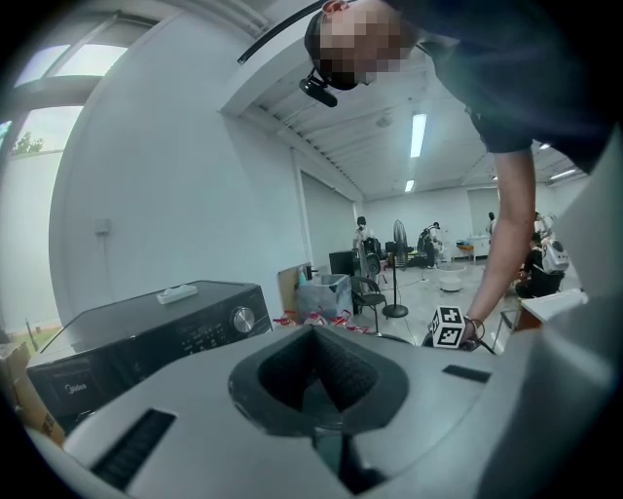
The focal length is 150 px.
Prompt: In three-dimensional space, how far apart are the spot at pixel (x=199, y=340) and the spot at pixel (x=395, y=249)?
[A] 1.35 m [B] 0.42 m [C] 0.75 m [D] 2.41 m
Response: [D] 2.41 m

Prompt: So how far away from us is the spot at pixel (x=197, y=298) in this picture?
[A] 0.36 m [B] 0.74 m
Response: [A] 0.36 m

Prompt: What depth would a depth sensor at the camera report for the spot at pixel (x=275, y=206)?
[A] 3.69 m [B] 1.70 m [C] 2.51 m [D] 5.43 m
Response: [B] 1.70 m

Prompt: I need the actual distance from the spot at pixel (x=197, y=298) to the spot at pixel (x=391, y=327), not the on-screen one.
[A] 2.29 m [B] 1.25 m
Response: [A] 2.29 m

